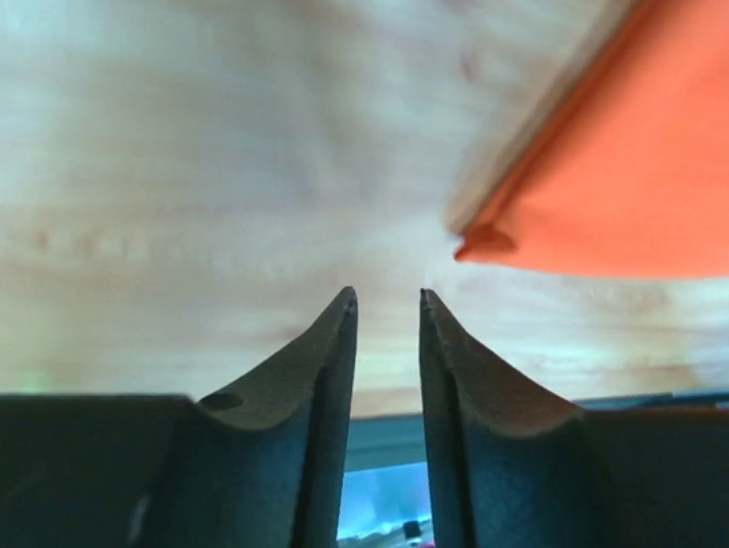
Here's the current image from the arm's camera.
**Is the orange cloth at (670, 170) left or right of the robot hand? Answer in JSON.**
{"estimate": "right"}

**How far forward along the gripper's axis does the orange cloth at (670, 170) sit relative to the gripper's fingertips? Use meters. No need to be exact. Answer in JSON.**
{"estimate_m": 0.05}

